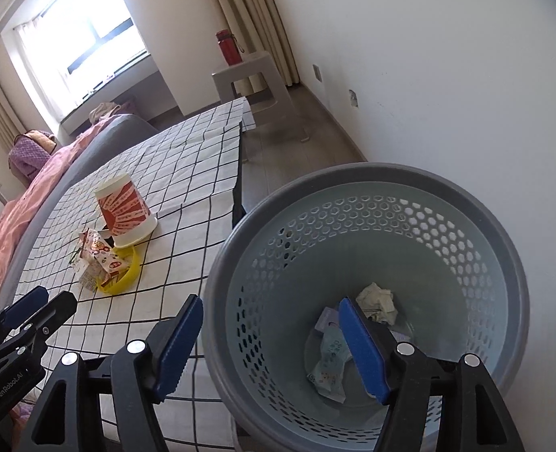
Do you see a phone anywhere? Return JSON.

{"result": false}

How far away from the viewer does the pale wrapper near column 330, row 363 sit in m? Return JSON.

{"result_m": 0.326}

Of the point at column 136, row 89 and the point at column 230, row 294, which sits deeper in the scene? Return JSON.

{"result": "point at column 136, row 89"}

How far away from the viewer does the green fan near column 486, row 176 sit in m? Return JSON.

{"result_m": null}

